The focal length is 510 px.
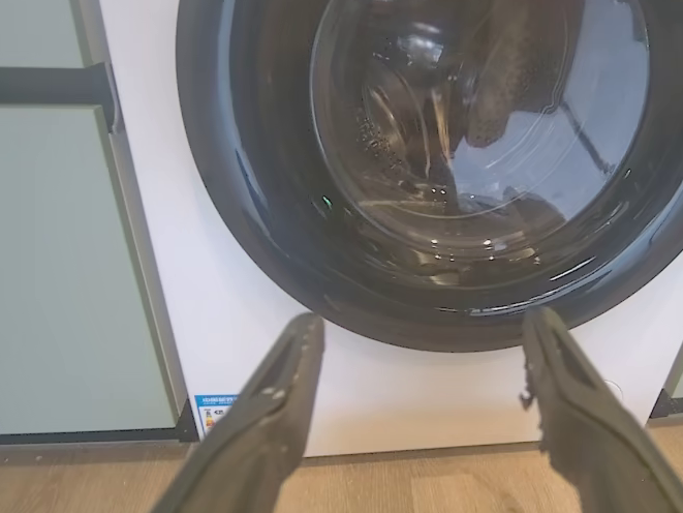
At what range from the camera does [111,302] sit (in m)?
0.547

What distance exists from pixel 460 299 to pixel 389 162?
15.2 centimetres

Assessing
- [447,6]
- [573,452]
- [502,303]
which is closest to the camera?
[573,452]

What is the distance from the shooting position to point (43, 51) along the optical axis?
1.389 feet

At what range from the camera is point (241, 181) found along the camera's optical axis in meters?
0.441

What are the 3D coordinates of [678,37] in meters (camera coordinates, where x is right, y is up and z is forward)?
(0.280, 0.186, 0.380)

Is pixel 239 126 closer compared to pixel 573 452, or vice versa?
pixel 573 452

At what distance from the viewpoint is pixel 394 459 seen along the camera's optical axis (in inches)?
26.81

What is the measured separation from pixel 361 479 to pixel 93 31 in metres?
0.561

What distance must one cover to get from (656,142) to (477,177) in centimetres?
16.8

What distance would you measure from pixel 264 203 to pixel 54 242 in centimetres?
20.6

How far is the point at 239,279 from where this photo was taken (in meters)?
0.519

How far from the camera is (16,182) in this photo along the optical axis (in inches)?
18.90

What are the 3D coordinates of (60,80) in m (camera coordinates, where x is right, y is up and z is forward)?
(-0.216, 0.137, 0.434)

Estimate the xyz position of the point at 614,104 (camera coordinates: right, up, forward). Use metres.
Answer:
(0.248, 0.140, 0.427)

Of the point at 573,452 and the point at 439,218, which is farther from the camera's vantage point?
the point at 439,218

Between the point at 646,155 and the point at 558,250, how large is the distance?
12.1cm

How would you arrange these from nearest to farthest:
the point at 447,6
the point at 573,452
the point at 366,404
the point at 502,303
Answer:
the point at 573,452 < the point at 447,6 < the point at 502,303 < the point at 366,404

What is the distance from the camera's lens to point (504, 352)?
56.8 cm

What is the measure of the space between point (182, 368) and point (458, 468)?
0.371 meters

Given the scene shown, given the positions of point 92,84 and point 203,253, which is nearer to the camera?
point 92,84

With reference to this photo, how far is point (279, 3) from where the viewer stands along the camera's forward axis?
0.378 meters

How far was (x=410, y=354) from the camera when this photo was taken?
0.569 m
